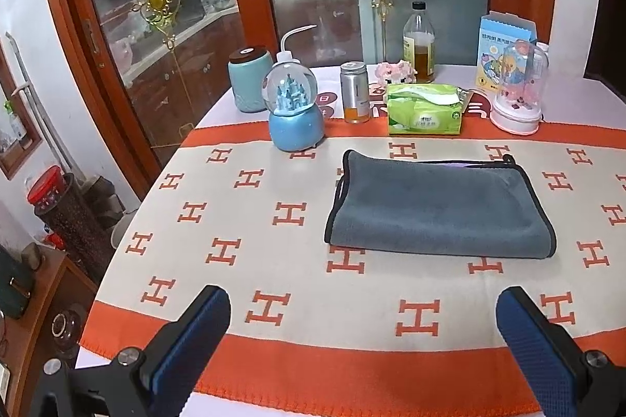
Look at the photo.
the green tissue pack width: 5 in
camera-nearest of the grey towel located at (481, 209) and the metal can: The grey towel
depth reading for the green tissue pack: 21 in
